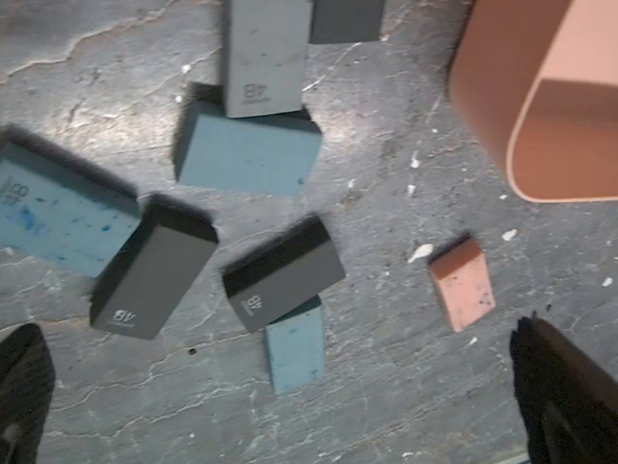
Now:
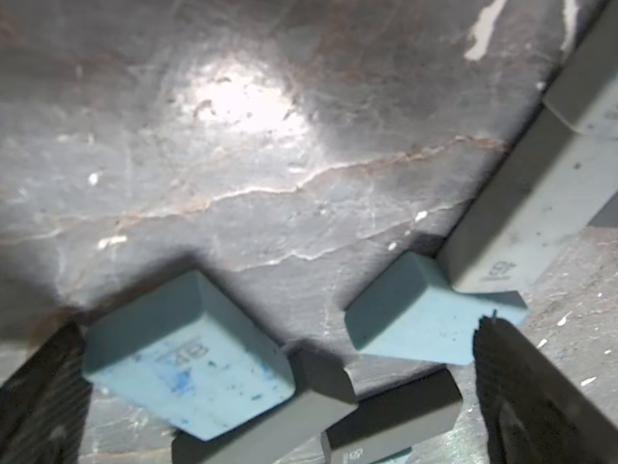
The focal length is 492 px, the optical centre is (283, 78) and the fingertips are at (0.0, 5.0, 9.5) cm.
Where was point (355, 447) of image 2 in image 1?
[250, 294]
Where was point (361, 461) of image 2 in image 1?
[268, 313]
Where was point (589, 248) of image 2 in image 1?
[379, 81]
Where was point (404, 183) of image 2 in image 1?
[151, 42]
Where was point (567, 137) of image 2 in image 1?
out of view
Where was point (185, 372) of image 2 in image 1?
[25, 210]
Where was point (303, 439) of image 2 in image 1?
[189, 279]
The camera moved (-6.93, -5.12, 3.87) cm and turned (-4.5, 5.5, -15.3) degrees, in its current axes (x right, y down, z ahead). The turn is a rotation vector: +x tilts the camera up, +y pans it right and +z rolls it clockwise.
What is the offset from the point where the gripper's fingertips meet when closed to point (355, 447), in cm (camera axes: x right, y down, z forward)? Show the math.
Same point in image 1: (250, 294)
Lens distortion: small
Without the rotation = (250, 294) rotated by (4.5, -5.5, 15.3) degrees = (154, 231)
Parallax in y = 231 - 447 = -216 px
Pixels from centre = 231 - 78 = 153 px
Depth = (focal length * move down - pixels from centre * move ahead) / parallax = (492 * (-5.12) - 153 * 3.87) / (-216) = (-2519.04 - 592.11) / (-216) = -3111.15 / (-216) = 14.4 cm
Right of the camera: about 2.1 cm
Down from the camera: about 10.1 cm
Offset = (right, down, depth) - fingertips = (2.1, 10.1, 14.4) - (0.0, 5.0, 9.5) = (2.1, 5.1, 4.9) cm
Between the fingers? no
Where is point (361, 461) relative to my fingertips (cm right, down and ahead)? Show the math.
Same point in image 1: (268, 313)
Lens distortion: small
Without the rotation = (268, 313) rotated by (4.5, -5.5, 15.3) degrees = (167, 252)
Parallax in y = 252 - 461 = -209 px
Pixels from centre = 252 - 78 = 174 px
Depth = (focal length * move down - pixels from centre * move ahead) / parallax = (492 * (-5.12) - 174 * 3.87) / (-209) = (-2519.04 - 673.38) / (-209) = -3192.42 / (-209) = 15.3 cm
Right of the camera: about 2.4 cm
Down from the camera: about 11.2 cm
Offset = (right, down, depth) - fingertips = (2.4, 11.2, 15.3) - (0.0, 5.0, 9.5) = (2.4, 6.2, 5.8) cm
Between the fingers? no
